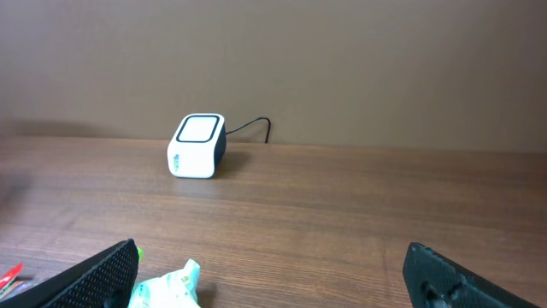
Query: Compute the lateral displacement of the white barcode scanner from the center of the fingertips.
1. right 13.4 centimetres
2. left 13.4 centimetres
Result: 2.
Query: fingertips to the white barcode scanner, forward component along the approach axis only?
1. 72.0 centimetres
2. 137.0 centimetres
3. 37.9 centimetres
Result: 3.
